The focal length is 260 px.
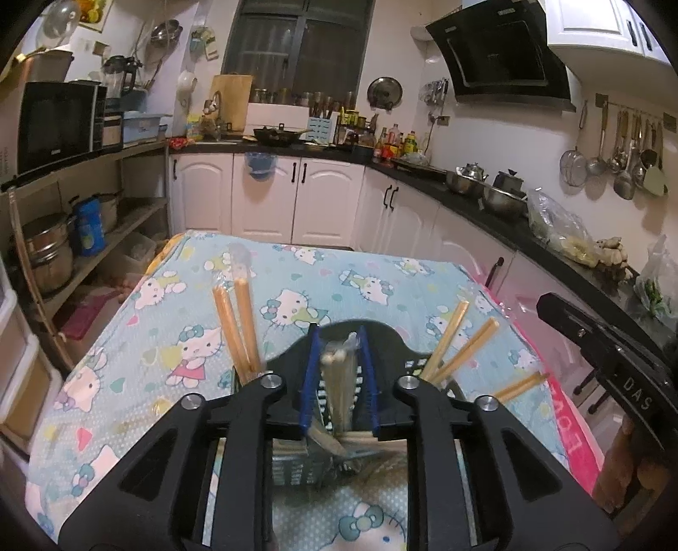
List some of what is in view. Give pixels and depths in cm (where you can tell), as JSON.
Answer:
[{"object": "black slotted holder", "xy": [413, 367]}, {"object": "cartoon-cat tablecloth", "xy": [170, 322], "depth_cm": 33.3}]

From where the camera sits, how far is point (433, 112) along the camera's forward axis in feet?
5.364

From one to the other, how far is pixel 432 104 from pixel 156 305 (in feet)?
6.944

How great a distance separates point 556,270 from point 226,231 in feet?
5.454

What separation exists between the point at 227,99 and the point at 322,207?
1.134m

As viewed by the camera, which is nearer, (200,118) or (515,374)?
(515,374)

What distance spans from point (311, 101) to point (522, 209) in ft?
5.894

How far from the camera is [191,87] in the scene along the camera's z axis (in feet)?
4.183

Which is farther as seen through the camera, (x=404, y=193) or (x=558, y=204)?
(x=404, y=193)

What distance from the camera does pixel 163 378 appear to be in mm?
250

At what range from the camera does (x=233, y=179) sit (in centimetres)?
139.7

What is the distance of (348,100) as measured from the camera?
1.787m

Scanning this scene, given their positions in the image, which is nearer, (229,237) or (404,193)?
(229,237)

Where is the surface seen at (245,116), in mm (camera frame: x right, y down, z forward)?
(-703, -1172, 1657)

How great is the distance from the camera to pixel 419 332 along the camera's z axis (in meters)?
0.421

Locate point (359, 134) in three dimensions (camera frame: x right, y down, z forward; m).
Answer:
(0.161, -1.050, 1.833)

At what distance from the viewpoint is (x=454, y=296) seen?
551 mm

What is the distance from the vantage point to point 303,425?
65mm
